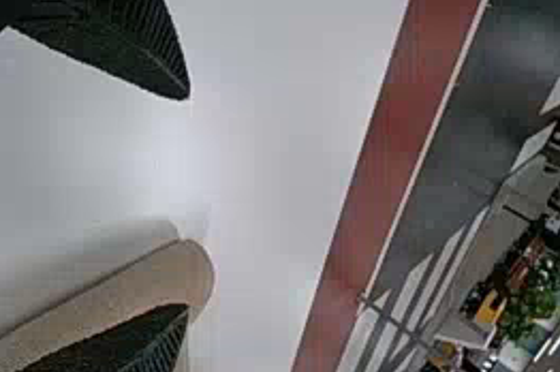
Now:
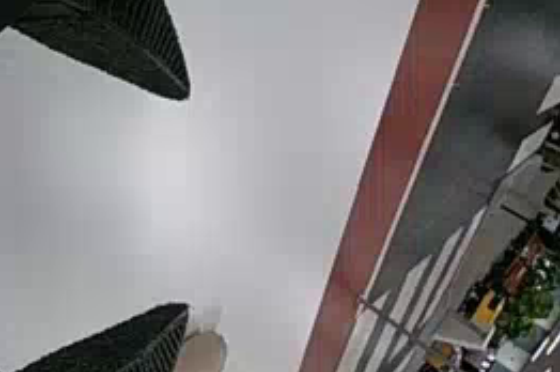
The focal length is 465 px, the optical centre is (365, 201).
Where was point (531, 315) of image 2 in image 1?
[533, 315]
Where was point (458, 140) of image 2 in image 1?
[459, 140]
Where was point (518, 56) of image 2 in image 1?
[520, 57]
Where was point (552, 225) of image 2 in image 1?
[555, 226]
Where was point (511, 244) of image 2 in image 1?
[514, 245]
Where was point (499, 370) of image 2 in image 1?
[500, 371]
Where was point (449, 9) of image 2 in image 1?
[450, 10]
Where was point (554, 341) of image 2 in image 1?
[556, 341]
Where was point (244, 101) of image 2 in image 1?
[234, 100]
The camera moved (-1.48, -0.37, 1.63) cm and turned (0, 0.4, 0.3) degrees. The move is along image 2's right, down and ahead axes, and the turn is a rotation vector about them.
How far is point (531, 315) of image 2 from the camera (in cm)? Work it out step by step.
Match in image 1: (533, 315)
Lens distortion: small
With the camera's turn undone = (533, 315) rotated by (0, -0.4, -0.3) degrees = (530, 314)
Parallax in x = 530 − 531 = -1 px, too small to triangulate
Depth by eye ≈ 939.6 cm
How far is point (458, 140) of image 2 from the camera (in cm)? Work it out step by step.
Match in image 1: (459, 140)
Lens distortion: small
With the camera's turn undone = (459, 140) rotated by (0, -0.4, -0.3) degrees = (455, 140)
Parallax in x = 455 − 458 = -3 px, too small to triangulate
Depth by eye ≈ 377.7 cm
